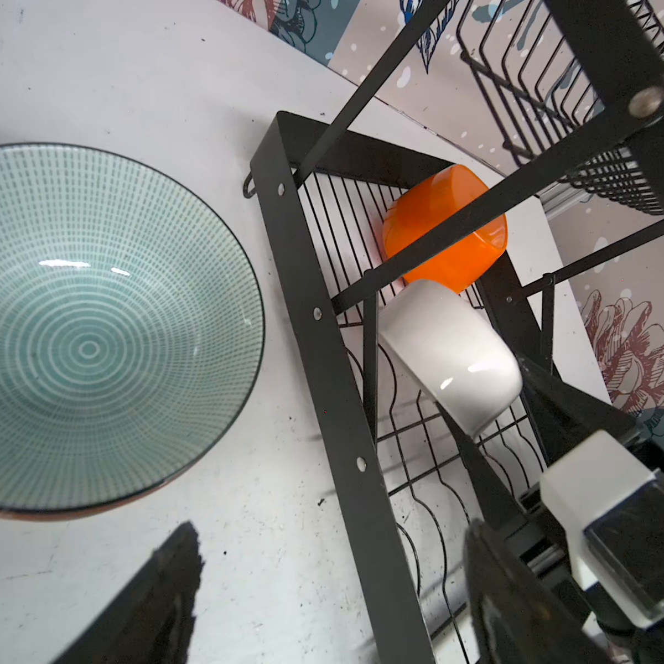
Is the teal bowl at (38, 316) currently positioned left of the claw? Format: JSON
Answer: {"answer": true}
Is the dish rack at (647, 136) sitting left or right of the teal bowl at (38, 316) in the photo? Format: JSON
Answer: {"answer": "right"}
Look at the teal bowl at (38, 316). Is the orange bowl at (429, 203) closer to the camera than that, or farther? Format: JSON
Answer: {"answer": "farther"}
